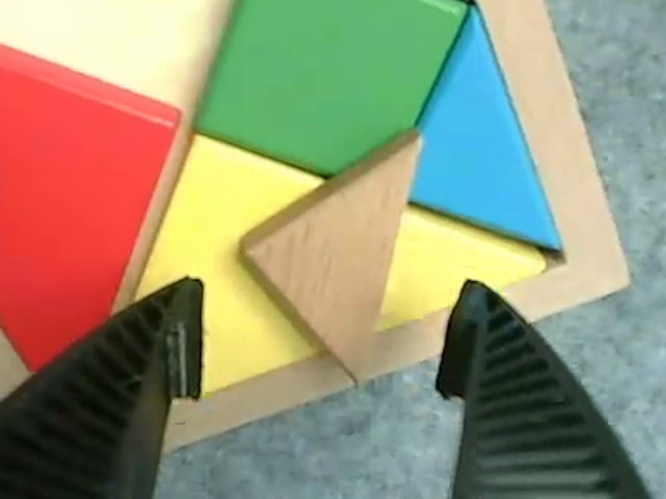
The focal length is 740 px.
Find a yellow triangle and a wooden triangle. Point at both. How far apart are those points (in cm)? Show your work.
Yellow triangle: at (205, 243), depth ≈ 13.3 cm
Wooden triangle: at (337, 250), depth ≈ 12.4 cm
Difference across the image ≈ 2.3 cm
Depth difference = 13.3 - 12.4 = 0.9 cm
Distance = sqrt(difference across the image^2 + depth difference^2) = sqrt(2.3^2 + 0.9^2) = 2.5 cm
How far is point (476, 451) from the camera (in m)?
0.09
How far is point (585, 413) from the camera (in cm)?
8.9
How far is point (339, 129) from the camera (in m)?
0.12
